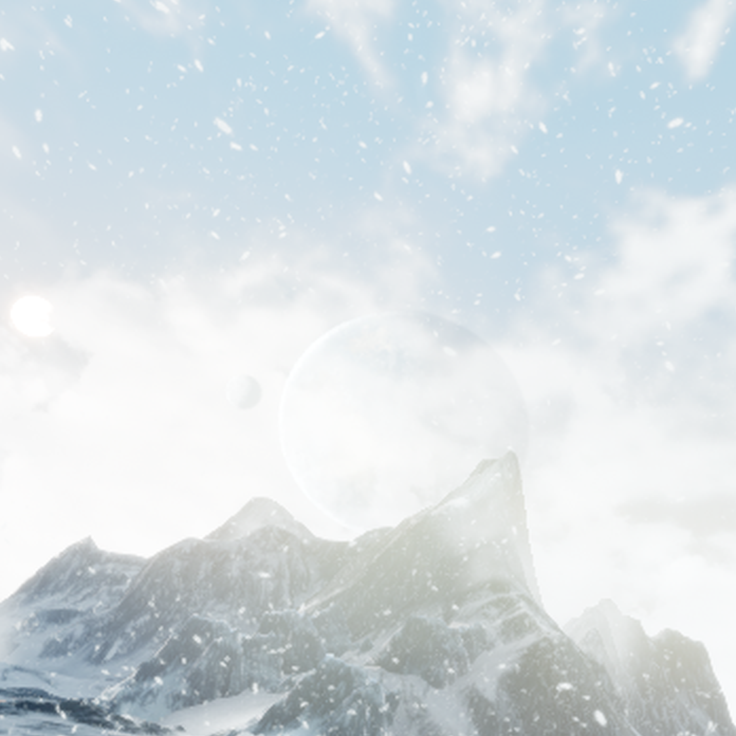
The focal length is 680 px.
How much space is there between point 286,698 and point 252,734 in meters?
4.35

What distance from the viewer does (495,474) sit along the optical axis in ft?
244

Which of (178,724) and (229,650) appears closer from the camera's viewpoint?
(178,724)

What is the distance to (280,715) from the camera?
34.4 metres

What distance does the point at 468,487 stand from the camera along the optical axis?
75.7m

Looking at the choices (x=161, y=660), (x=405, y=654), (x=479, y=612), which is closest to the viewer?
(x=405, y=654)

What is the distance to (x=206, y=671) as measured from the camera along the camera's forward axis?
4401 cm

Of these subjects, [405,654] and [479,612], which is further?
[479,612]

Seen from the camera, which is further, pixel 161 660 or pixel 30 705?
pixel 161 660

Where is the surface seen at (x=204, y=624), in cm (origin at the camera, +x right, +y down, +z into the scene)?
(-1158, 1907, 4849)

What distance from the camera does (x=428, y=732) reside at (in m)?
35.6

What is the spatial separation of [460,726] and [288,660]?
17.9m

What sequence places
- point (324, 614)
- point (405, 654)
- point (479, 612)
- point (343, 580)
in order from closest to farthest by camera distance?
point (405, 654) → point (479, 612) → point (324, 614) → point (343, 580)

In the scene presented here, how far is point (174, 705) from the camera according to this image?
41521 millimetres

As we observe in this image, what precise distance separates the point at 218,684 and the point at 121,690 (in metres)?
5.93

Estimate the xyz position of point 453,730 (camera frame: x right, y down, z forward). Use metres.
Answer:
(4.87, 21.21, 35.77)

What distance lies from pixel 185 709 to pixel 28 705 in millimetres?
12306

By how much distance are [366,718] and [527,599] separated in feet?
74.3

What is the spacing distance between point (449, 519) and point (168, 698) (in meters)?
33.9

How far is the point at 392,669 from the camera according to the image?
41.7 meters

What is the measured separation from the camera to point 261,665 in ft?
157

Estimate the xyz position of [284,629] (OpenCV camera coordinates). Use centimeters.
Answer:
(-655, 2149, 5297)

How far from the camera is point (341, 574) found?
2673 inches
